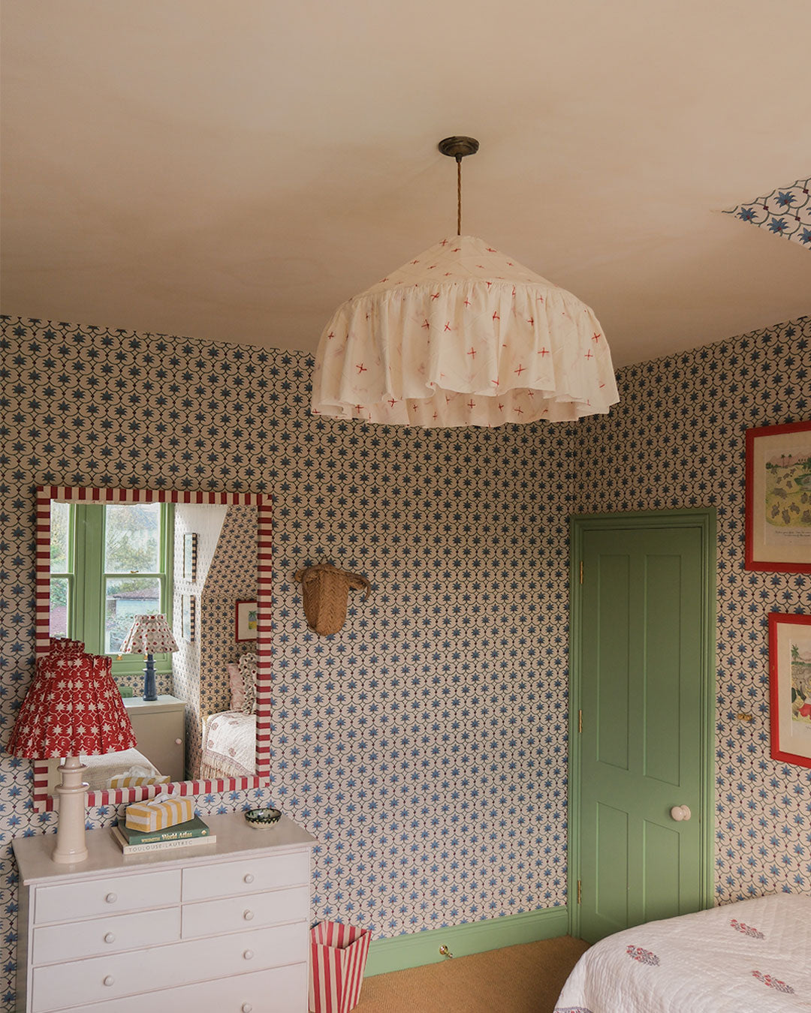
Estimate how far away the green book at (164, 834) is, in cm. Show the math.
Opposite edges: (120, 832), (209, 828)
True size ≈ 31.3 cm
Size in pixels = √((209 - 120)² + (832 - 828)²) = 89 px
Focal length ≈ 860 px
Distance = focal length · true size / size in pixels = 860 · 31.3 / 89 = 302.4 cm
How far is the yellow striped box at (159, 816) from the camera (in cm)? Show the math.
Opposite edges: (125, 820), (194, 808)
True size ≈ 25.1 cm
Size in pixels = √((194 - 125)² + (820 - 808)²) = 70 px
Distance = focal length · true size / size in pixels = 860 · 25.1 / 70 = 308.4 cm
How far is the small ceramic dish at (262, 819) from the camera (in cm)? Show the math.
Opposite edges: (244, 816), (281, 813)
True size ≈ 14.4 cm
Size in pixels = √((281 - 244)² + (816 - 813)²) = 37 px
Distance = focal length · true size / size in pixels = 860 · 14.4 / 37 = 334.7 cm
